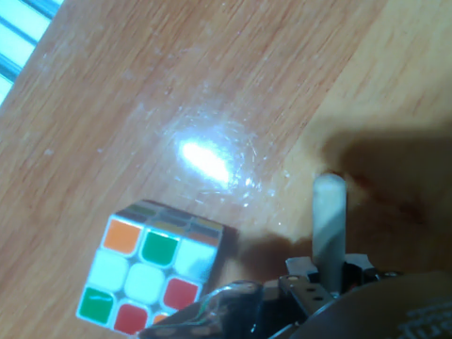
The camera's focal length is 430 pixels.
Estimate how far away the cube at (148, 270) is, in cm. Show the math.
True size ≈ 5.4 cm
Edge pixels: (96, 253), (201, 289)
Size in pixels = √((201 − 96)² + (289 − 253)²) = 111 px
Depth = focal length × true size / size in pixels = 430 × 5.4 / 111 = 20.9 cm
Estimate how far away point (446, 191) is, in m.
0.26
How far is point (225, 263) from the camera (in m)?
0.26
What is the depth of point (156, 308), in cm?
20.8
